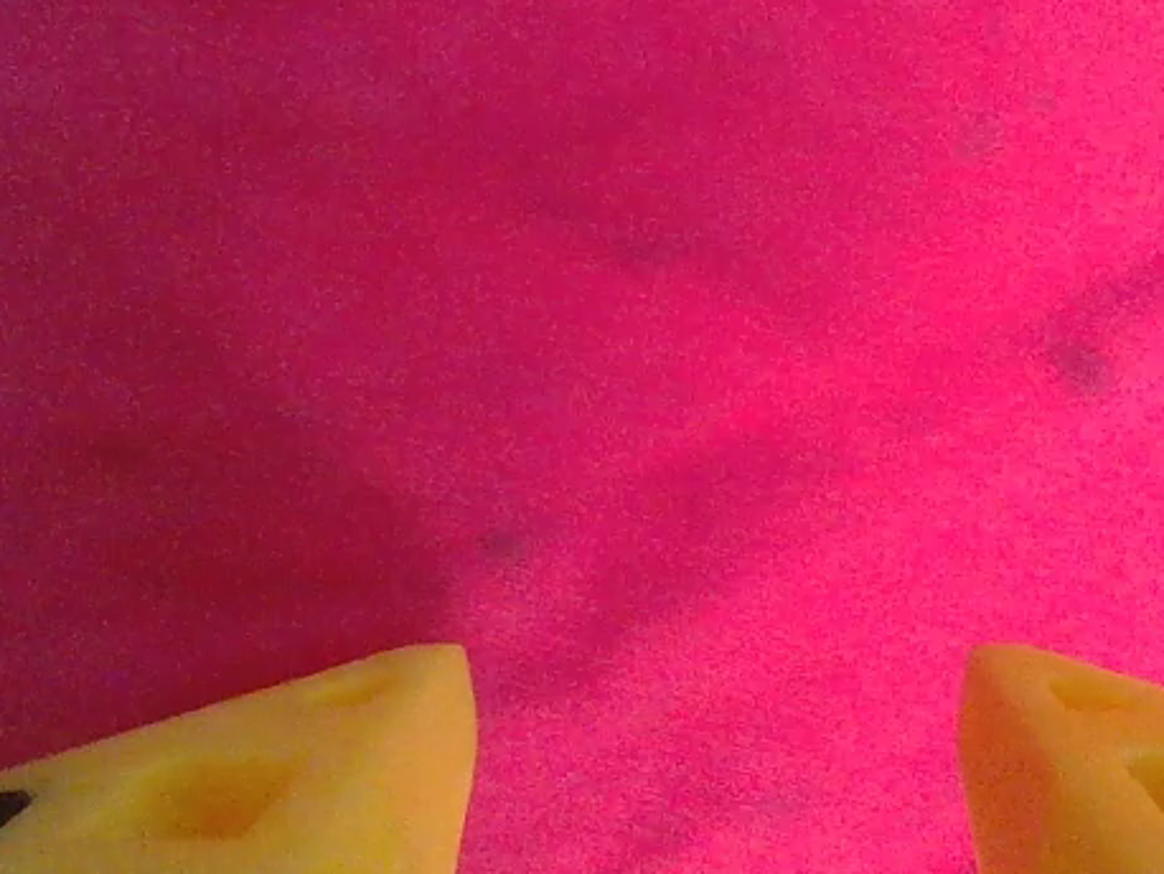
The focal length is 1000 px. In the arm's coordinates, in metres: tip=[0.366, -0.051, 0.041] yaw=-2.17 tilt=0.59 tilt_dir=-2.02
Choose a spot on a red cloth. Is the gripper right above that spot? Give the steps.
Red cloth: at (720, 222)
Spot straight below the gripper: (606, 586)
Error right in the image ≈ 0.016 m
Error up in the image ≈ 0.039 m
Image right, in the arm's axes = (cos(yaw), sin(yaw)) = (cos(-2.17), sin(-2.17)) = (-0.564, -0.826)
Image up, in the arm's axes = (-sin(yaw), cos(yaw)) = (0.826, -0.564)
Move = error right × image right + error up × image up = 0.016 × (-0.564, -0.826) + 0.039 × (0.826, -0.564) = (0.023, -0.035) m
Goal = tip + move = (0.366, -0.051) + (0.023, -0.035) = (0.389, -0.086) m
Length of the move = √(0.023² + (-0.035)²) = 0.042 m
Lined up (within 0.02 m)? 0.042 ≥ 0.02, so no
